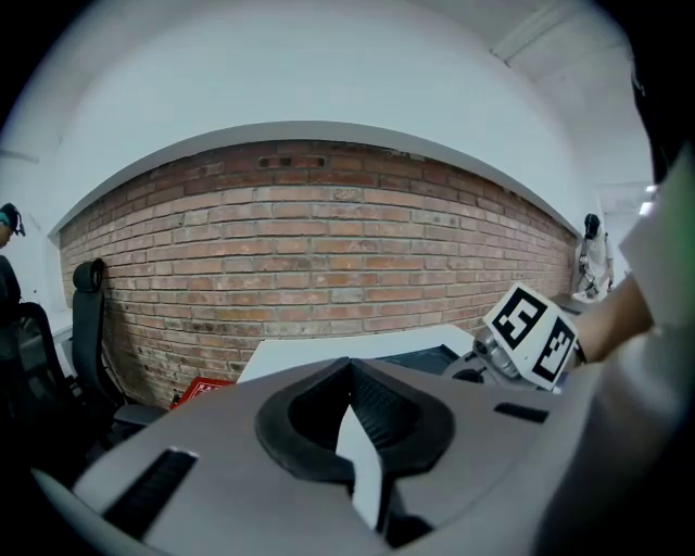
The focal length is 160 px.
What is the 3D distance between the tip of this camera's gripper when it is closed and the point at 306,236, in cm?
47.6

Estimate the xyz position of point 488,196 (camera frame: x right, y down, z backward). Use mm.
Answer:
(685, -403, -610)

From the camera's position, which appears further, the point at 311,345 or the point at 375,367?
the point at 311,345

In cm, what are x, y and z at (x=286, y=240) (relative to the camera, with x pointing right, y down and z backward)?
(-20.4, -12.3, -51.2)

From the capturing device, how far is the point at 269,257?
0.512 meters

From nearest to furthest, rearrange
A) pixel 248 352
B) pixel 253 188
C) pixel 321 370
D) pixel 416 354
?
pixel 321 370, pixel 416 354, pixel 253 188, pixel 248 352

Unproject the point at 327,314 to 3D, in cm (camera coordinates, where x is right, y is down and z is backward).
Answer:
(-7.5, 13.0, -57.3)

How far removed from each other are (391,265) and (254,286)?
48.7 cm

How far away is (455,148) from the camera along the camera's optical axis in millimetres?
404

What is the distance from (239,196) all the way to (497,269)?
1200 mm

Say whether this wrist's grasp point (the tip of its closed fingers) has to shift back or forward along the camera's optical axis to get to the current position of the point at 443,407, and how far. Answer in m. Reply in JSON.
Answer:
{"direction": "back", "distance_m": 0.065}

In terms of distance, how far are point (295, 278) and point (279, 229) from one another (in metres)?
0.171

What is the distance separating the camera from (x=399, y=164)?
525 mm

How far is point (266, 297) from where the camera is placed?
0.529 metres

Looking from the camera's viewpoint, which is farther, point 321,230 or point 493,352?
point 321,230

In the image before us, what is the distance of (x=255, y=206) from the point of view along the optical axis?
1.566 feet

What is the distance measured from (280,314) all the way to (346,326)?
24.3cm

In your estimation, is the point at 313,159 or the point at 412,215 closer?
the point at 313,159

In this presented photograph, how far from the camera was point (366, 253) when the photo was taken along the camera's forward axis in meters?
0.561

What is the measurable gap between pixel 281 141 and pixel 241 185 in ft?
0.673

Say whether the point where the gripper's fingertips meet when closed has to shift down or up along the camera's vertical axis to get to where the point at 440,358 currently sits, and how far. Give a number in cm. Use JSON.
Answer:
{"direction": "down", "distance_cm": 13.7}

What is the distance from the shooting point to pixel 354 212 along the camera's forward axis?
532 mm

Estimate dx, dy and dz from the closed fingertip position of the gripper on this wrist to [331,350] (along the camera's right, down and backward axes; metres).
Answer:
(-0.063, 0.185, -0.402)

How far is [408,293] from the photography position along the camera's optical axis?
0.613 meters

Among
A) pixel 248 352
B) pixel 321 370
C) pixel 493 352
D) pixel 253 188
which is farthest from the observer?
pixel 248 352

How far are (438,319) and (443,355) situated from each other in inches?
14.19

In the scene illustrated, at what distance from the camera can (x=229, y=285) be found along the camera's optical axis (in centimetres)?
50.2
